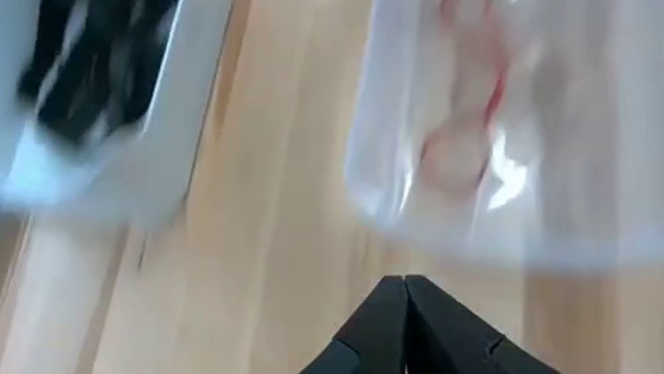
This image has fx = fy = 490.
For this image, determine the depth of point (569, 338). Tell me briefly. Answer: Close to 8.7 inches.
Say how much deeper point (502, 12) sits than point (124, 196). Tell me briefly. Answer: It's 1.6 inches farther away.
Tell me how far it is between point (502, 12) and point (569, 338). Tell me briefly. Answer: Best guess: 7.4 inches.
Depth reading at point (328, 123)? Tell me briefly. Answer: About 11.4 inches.
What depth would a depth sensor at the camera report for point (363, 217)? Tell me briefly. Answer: Approximately 10.4 inches.
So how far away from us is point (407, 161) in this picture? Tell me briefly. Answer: Somewhere near 10.6 inches.
